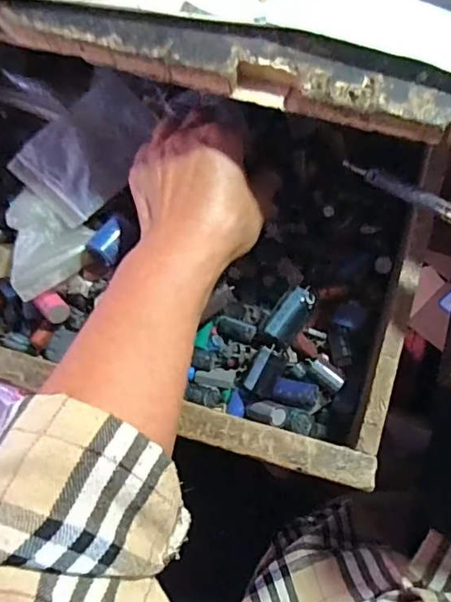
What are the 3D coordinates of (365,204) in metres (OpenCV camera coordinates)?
(0.109, -0.074, 0.389)

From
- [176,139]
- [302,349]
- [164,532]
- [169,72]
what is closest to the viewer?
[164,532]

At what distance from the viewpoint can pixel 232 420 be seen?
303mm

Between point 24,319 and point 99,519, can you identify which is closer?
point 99,519

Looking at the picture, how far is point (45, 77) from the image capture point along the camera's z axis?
1.423 ft

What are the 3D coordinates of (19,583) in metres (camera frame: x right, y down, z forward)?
(-0.077, 0.109, 0.207)

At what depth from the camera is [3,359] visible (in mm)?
333

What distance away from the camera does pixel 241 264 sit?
39.9 cm

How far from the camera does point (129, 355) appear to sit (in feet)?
0.86

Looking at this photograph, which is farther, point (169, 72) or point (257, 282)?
point (257, 282)

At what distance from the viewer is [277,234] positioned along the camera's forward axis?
0.39 m

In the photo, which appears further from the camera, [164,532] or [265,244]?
[265,244]

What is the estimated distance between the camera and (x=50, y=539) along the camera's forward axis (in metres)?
0.21

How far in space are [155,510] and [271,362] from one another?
0.449 ft

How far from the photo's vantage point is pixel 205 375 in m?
0.37

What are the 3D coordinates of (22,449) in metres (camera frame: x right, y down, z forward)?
(-0.085, 0.064, 0.232)

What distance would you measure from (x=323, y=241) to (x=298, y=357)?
3.58 inches

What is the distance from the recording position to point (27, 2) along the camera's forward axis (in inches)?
12.20

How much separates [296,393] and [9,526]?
19.7cm

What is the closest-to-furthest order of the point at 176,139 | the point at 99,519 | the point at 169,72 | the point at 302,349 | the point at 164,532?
the point at 99,519, the point at 164,532, the point at 169,72, the point at 176,139, the point at 302,349

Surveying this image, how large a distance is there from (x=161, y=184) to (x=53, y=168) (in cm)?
10.0

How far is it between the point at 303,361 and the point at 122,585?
190 millimetres

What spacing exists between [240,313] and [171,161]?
0.12m
